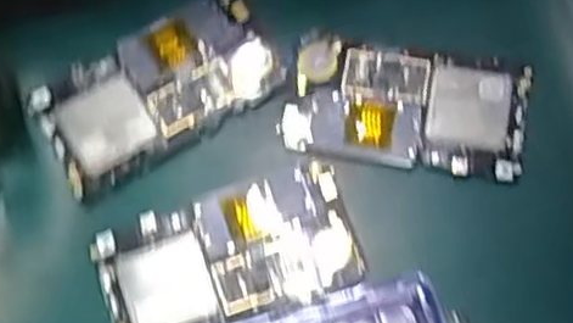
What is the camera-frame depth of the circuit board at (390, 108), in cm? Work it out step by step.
Opposite edges: (283, 106), (523, 144)
True span across the line of sight ~ 12.8 cm
Span in pixels = sqrt((523 - 283)**2 + (144 - 106)**2) = 243 px
Focal length ~ 820 px
Depth = focal length * true span / span in pixels = 820 * 12.8 / 243 = 43.2 cm
